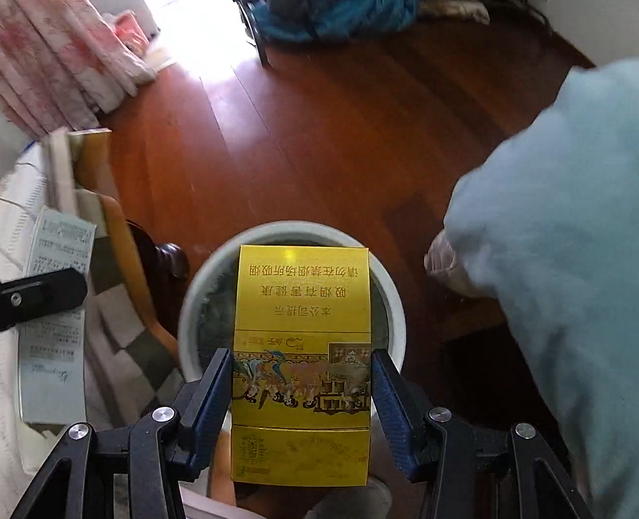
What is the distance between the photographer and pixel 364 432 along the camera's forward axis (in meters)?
0.105

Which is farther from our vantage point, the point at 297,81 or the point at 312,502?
the point at 297,81

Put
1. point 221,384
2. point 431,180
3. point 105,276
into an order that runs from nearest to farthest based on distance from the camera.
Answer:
point 221,384, point 105,276, point 431,180

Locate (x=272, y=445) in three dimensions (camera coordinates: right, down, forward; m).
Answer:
(-0.018, 0.073, 0.102)

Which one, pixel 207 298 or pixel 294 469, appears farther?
pixel 207 298

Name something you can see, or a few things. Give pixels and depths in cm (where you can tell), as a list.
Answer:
- light blue garment [587, 264]
- yellow cigarette carton [301, 362]: 11.4 cm

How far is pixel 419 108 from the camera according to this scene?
70.5cm

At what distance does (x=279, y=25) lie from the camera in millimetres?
724

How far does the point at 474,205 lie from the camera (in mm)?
153

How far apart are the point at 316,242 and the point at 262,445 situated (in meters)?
0.252

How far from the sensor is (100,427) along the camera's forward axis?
0.196m

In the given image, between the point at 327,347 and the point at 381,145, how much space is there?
0.650 m

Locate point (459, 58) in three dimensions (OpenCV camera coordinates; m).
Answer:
(0.483, -0.688, 0.779)

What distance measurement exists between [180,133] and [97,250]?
0.606 meters

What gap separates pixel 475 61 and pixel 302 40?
0.586 m

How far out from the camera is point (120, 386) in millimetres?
253

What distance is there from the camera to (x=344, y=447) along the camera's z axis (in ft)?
0.337

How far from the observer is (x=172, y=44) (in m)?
1.053
